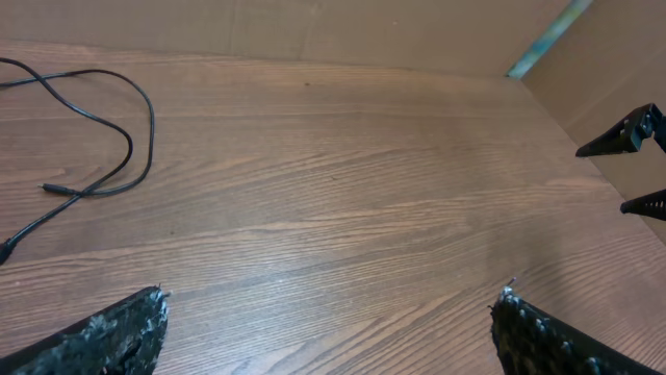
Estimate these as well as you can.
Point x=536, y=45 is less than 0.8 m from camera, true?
Nope
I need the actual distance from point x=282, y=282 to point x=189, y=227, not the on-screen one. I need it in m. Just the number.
0.140
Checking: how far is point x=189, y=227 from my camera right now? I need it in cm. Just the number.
43.8
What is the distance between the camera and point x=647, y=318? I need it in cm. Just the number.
62.5
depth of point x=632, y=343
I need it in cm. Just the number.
57.7
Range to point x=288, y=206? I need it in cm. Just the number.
50.5
